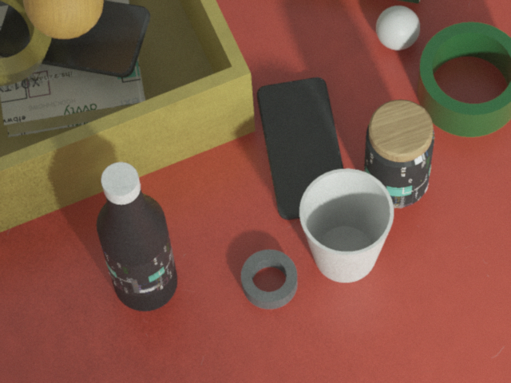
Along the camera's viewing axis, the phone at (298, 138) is 5.5 ft out.
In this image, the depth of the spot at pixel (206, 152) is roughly 5.5 ft.
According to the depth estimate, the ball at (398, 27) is 5.6 ft from the camera.
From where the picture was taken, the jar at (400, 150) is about 5.1 ft away.
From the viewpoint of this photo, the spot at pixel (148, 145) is 5.4 ft away.
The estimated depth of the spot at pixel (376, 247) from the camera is 5.1 ft.
